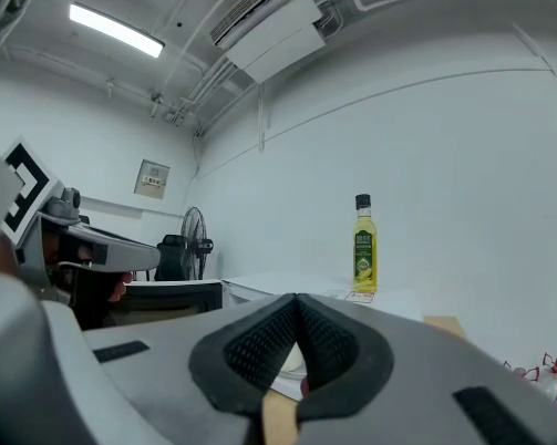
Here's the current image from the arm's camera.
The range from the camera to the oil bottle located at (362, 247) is 30.8 cm.
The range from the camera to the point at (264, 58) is 122.0 cm.
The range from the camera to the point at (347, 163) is 97.5 cm.
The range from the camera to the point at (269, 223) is 137.7 cm.
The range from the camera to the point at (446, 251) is 56.0 cm.
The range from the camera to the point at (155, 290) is 29.8 cm.
